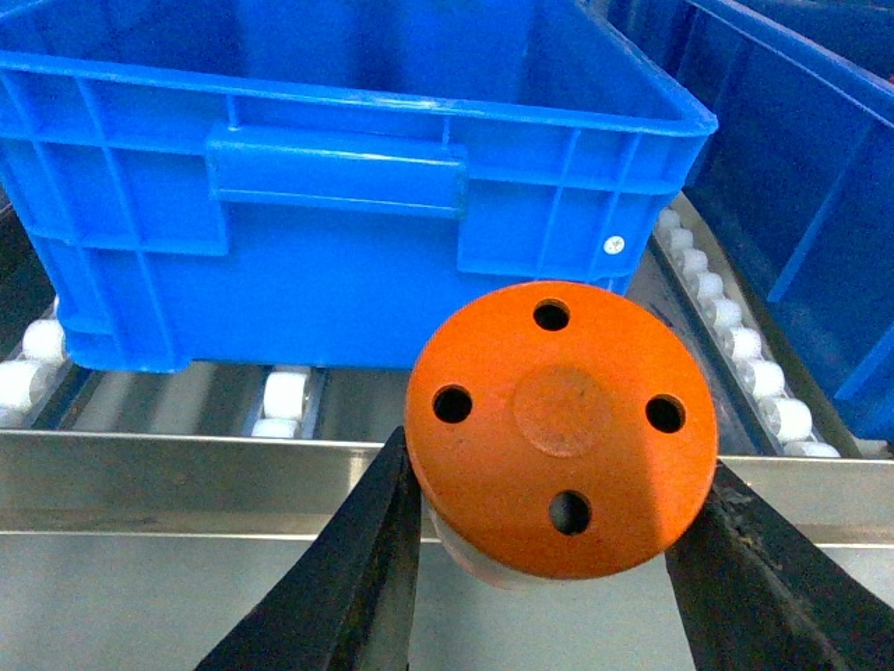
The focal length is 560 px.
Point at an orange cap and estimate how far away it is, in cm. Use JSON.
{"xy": [559, 427], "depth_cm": 7.2}
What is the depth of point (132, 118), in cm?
21.7
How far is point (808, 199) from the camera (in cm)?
38.5
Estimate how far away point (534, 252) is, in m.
0.263
